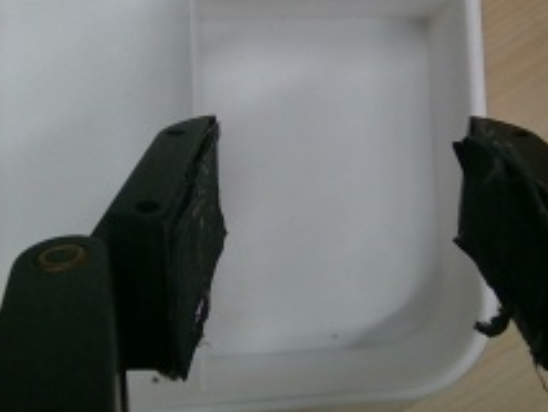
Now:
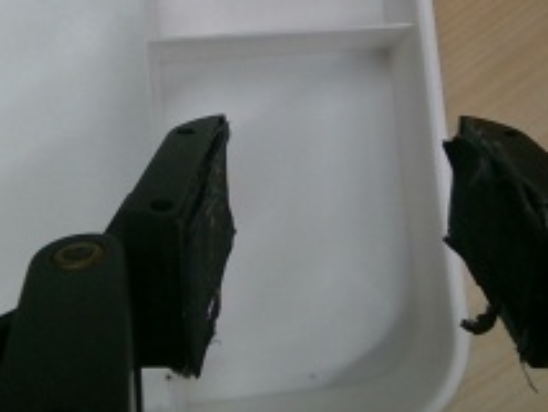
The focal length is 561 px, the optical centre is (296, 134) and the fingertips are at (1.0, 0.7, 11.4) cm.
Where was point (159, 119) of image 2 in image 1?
[195, 77]
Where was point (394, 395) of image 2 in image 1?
[416, 358]
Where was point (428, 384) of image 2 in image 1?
[450, 350]
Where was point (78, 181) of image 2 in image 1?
[113, 137]
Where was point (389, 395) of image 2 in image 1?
[411, 358]
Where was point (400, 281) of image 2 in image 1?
[426, 251]
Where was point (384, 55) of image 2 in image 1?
[423, 24]
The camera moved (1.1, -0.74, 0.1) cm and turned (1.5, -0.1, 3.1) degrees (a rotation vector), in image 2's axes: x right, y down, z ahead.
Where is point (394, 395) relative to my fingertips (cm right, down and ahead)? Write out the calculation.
In image 1: (416, 358)
Lens distortion: small
Without the rotation = (416, 358) rotated by (-1.5, 0.1, -3.1) degrees = (431, 368)
Shift in x = 431 - 394 = 37 px
Pixels from centre = 431 - 296 = 135 px
Depth = (focal length * move right - pixels from centre * move ahead) / shift = (561 * 1.1 - 135 * 0.1) / 37 = (617.1 - 13.5) / 37 = 603.6 / 37 = 16.3 cm
Right of the camera = (x - centre x) * depth / focal length = (394 - 296) * 16.3 / 561 = 2.8 cm
Down from the camera = (y - centre y) * depth / focal length = (395 - 134) * 16.3 / 561 = 7.6 cm
From the fingertips = (right, down, depth) - fingertips = (2.8, 7.6, 16.3) - (1.0, 0.7, 11.4) = (1.8, 6.9, 4.9) cm
Between the fingers? no
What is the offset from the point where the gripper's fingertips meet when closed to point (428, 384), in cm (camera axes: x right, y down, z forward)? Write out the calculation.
In image 1: (450, 350)
Lens distortion: small
Without the rotation = (450, 350) rotated by (-1.5, 0.1, -3.1) degrees = (465, 358)
Shift in x = 465 - 428 = 37 px
Pixels from centre = 465 - 296 = 169 px
Depth = (focal length * move right - pixels from centre * move ahead) / shift = (561 * 1.1 - 169 * 0.1) / 37 = (617.1 - 16.9) / 37 = 600.2 / 37 = 16.2 cm
Right of the camera = (x - centre x) * depth / focal length = (428 - 296) * 16.2 / 561 = 3.8 cm
Down from the camera = (y - centre y) * depth / focal length = (384 - 134) * 16.2 / 561 = 7.2 cm
From the fingertips = (right, down, depth) - fingertips = (3.8, 7.2, 16.2) - (1.0, 0.7, 11.4) = (2.8, 6.5, 4.8) cm
Between the fingers? no
